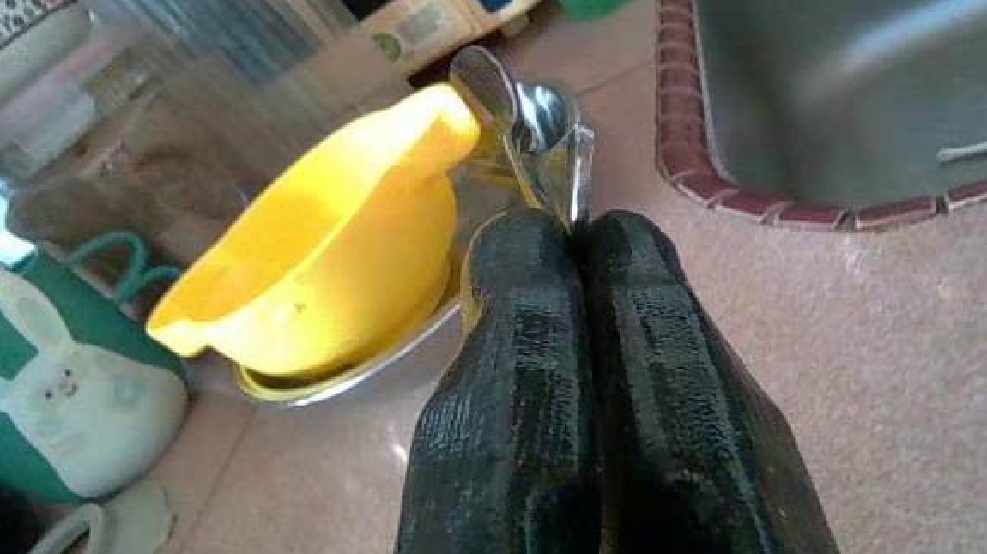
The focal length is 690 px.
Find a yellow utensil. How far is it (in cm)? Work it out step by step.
Location: (335, 259)
Endpoints: (236, 361), (476, 121)
Apparent size = sqrt((476 - 236)**2 + (361 - 121)**2) = 339 px
Real size ~ 10.9 cm
Distance = focal length * real size / apparent size = 690 * 10.9 / 339 = 22.2 cm
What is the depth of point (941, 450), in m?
0.120
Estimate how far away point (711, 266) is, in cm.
18.5
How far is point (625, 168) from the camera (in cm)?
24.3
